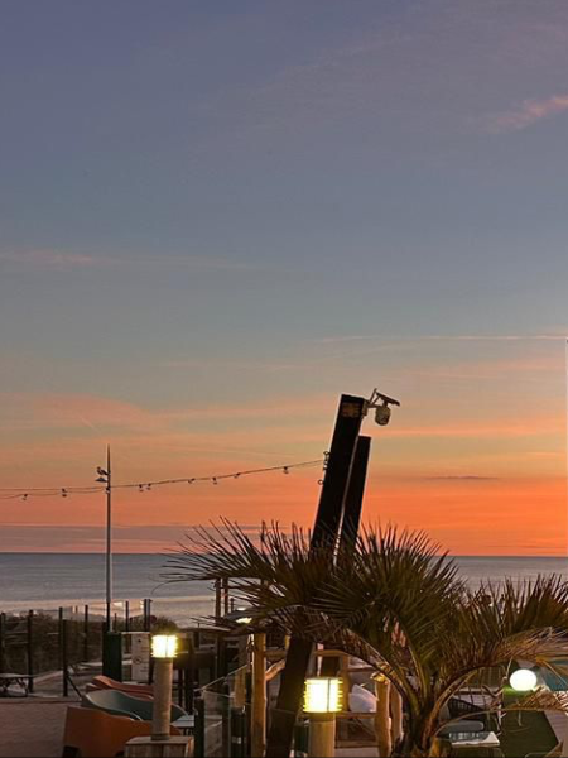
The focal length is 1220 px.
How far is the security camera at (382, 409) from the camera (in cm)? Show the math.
Edge pixels: (391, 397), (376, 424)
Real size ≈ 29.6 cm
Size in pixels = √((391 - 376)² + (424 - 397)²) = 31 px
Depth = focal length × real size / size in pixels = 1220 × 29.6 / 31 = 1164.9 cm
